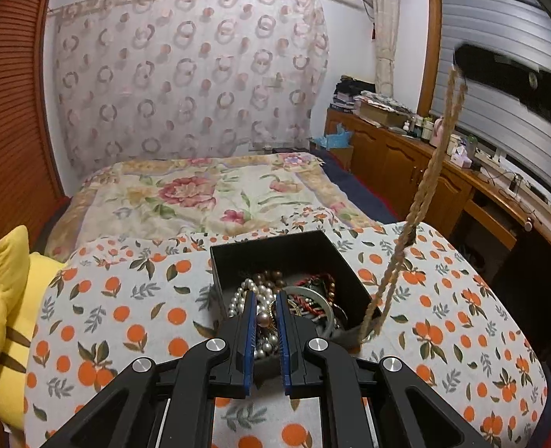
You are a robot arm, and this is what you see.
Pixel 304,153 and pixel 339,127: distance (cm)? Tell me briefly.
Taking depth into account, pixel 304,153 and pixel 339,127 are 73.1 cm apart.
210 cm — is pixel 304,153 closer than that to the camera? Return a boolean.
true
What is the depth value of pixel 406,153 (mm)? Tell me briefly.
Pixel 406,153 sits 1400 mm from the camera.
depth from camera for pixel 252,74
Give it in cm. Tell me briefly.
Measured from the camera, pixel 252,74 is 170.0 cm away.
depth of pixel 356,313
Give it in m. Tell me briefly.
Pixel 356,313 is at a depth of 0.218 m.
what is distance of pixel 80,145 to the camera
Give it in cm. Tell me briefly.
The estimated depth of pixel 80,145 from the camera is 142.6 cm.
